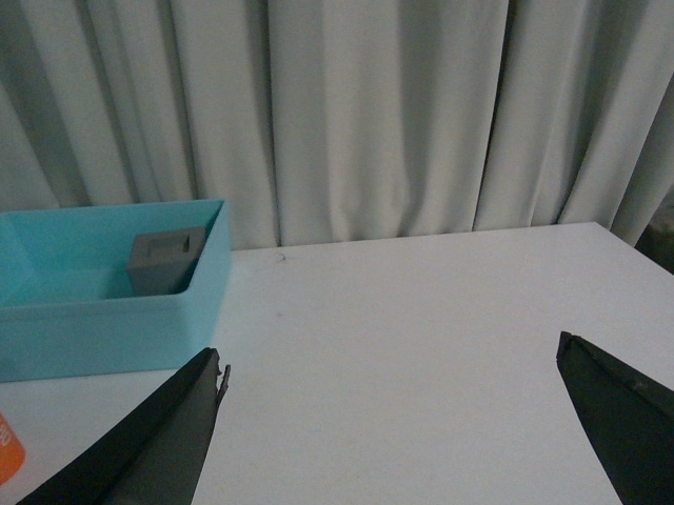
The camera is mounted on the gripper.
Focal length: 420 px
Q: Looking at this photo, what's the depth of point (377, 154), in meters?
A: roughly 0.621 m
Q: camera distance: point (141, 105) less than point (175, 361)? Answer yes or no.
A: no
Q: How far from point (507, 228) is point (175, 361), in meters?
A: roughly 0.561 m
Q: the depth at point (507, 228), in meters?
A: roughly 0.718 m
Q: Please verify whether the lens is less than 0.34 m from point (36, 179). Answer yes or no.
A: no
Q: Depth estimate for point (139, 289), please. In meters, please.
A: roughly 0.501 m
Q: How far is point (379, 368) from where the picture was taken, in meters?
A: roughly 0.458 m
